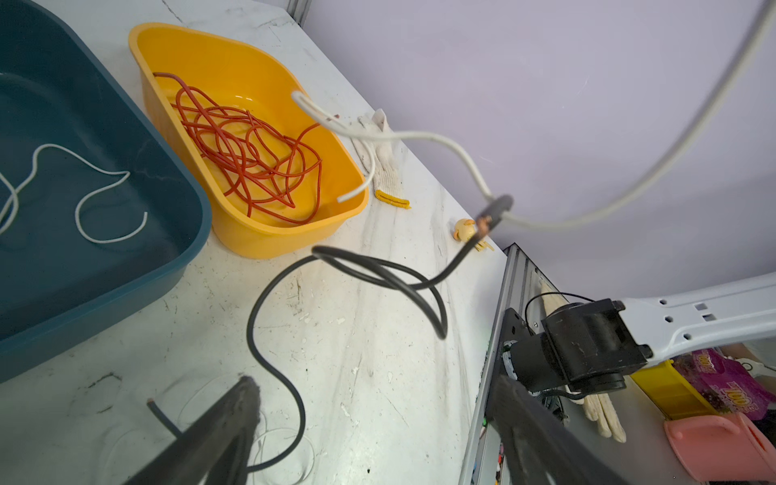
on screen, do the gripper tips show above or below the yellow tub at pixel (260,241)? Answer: below
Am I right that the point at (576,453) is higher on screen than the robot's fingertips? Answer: no
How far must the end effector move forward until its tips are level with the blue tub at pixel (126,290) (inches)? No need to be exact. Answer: around 2 inches
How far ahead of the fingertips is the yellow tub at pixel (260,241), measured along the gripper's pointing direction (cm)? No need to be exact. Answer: around 14 centimeters
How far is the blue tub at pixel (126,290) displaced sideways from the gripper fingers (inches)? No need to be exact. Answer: left by 5 inches
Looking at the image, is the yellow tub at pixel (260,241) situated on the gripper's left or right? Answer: left
